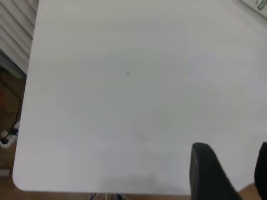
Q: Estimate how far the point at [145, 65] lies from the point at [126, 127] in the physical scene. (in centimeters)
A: Best guess: 13 cm.
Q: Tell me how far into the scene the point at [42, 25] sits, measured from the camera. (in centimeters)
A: The camera is 58 cm from the point at [42, 25].
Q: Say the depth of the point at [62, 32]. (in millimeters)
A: Roughly 565 mm from the viewpoint.
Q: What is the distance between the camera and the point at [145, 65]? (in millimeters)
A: I'd estimate 525 mm.
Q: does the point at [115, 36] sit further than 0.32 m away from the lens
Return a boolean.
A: true
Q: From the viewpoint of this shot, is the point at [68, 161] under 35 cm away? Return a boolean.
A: false
